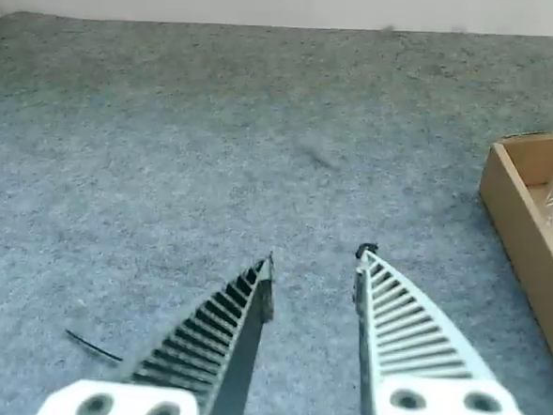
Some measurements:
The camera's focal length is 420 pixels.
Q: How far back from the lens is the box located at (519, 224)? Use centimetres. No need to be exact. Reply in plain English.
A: The box located at (519, 224) lies at roughly 22 cm from the camera.
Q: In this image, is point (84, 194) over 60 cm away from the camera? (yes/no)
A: No.
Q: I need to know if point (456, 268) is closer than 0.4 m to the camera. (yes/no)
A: Yes.
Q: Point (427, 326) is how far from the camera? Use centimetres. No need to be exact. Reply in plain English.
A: The camera is separated from point (427, 326) by 9 cm.
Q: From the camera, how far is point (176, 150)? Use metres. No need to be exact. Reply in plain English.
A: Point (176, 150) is at a depth of 0.33 m.
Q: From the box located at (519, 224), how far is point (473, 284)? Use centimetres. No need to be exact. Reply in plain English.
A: The actual distance between the box located at (519, 224) and point (473, 284) is close to 4 cm.
